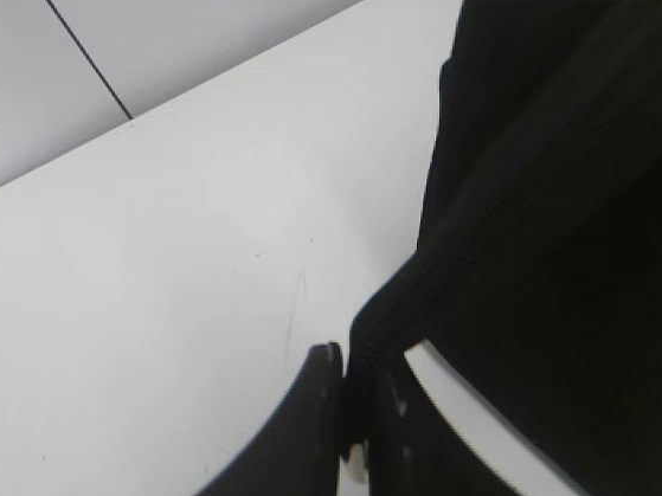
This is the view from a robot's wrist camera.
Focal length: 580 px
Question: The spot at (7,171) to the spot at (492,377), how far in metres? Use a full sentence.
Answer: A straight line from the spot at (7,171) to the spot at (492,377) would be 0.365 metres long.

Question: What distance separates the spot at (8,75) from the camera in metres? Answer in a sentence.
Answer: The distance from the camera to the spot at (8,75) comes out to 0.385 metres.

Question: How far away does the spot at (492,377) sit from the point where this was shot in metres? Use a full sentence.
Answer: From the viewpoint of this photo, the spot at (492,377) is 0.268 metres away.

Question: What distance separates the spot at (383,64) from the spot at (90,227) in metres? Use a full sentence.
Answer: The estimated distance from the spot at (90,227) to the spot at (383,64) is 0.225 metres.

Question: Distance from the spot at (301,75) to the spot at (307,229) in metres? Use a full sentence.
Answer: A straight line from the spot at (307,229) to the spot at (301,75) would be 0.137 metres long.

